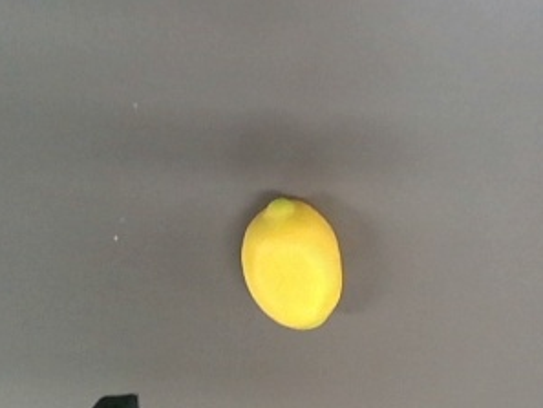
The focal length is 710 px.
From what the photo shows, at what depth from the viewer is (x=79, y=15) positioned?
473 mm

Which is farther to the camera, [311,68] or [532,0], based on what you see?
[311,68]

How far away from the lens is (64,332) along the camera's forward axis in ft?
1.84

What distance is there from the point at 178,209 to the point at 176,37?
0.12 meters

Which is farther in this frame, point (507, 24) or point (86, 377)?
point (86, 377)

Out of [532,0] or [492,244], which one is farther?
[492,244]

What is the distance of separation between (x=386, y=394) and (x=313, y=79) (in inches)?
9.56

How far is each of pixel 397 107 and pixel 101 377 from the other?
303 millimetres

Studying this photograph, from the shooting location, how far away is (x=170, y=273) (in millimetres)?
529

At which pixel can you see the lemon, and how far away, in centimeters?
(293, 262), 45.3 centimeters

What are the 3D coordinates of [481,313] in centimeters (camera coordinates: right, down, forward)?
(15.1, 7.9, 49.9)

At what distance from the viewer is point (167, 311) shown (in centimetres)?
54.0

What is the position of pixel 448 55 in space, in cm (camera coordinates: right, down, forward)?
(11.3, -9.5, 43.9)

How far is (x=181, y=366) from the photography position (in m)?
0.55

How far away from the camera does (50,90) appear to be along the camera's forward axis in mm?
495

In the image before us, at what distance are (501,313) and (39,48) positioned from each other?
1.192ft

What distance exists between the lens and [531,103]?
441 mm

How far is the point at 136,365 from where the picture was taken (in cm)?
56.0
